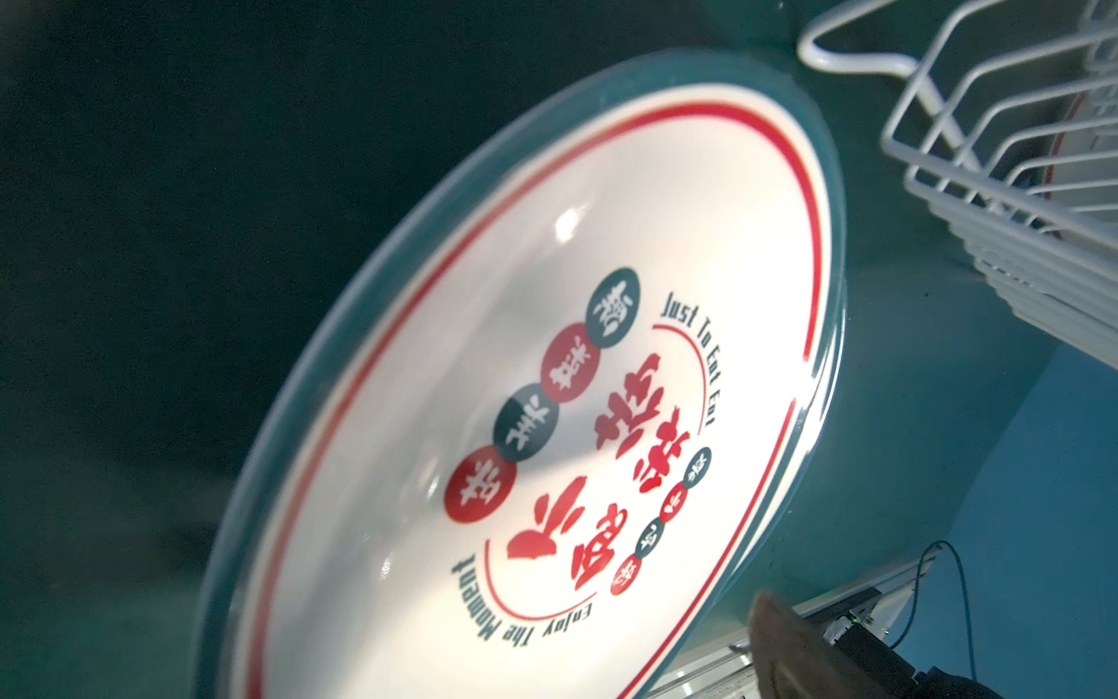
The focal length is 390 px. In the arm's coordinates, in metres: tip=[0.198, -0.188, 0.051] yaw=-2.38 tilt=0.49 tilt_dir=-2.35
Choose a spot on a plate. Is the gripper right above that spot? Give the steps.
Plate: pixel (530, 455)
Spot straight below the gripper: (507, 542)
Offset right in the image ≈ 0.009 m
Offset up in the image ≈ 0.024 m
Image right, in the arm's axes = (cos(yaw), sin(yaw)) = (cos(-2.38), sin(-2.38)) = (-0.724, -0.690)
Image up, in the arm's axes = (-sin(yaw), cos(yaw)) = (0.690, -0.724)
Move = offset right * image right + offset up * image up = 0.009 * (-0.724, -0.690) + 0.024 * (0.690, -0.724) = (0.010, -0.024) m
New position = tip + move = (0.198, -0.188) + (0.010, -0.024) = (0.208, -0.212) m
Distance to move = sqrt(0.010^2 + (-0.024)^2) = 0.026 m
Lined up (within 0.02 m)? 0.026 >= 0.02, so no
